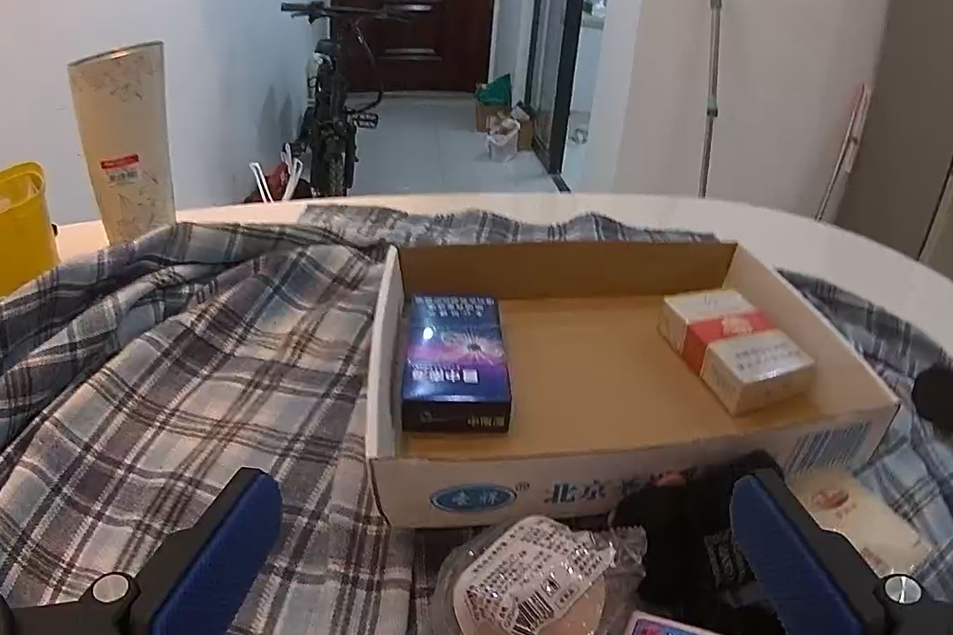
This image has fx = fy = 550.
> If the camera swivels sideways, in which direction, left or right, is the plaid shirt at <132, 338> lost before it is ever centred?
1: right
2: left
1
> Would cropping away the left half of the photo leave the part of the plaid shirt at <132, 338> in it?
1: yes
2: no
2
